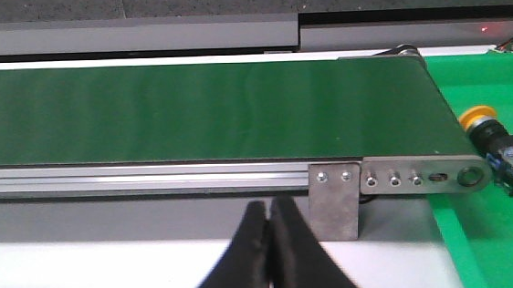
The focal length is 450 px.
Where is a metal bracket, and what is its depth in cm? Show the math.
Pixel: (333, 182)
Edges: (308, 201), (358, 201)
Span in the image = 358 - 308 = 50 px
True span ~ 3.3 cm
Depth = focal length * true span / span in the image = 450 * 3.3 / 50 = 29.7 cm
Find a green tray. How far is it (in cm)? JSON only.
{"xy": [503, 239], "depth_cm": 31.1}
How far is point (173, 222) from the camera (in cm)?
34.7
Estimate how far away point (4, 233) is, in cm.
34.6
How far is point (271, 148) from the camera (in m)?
0.302
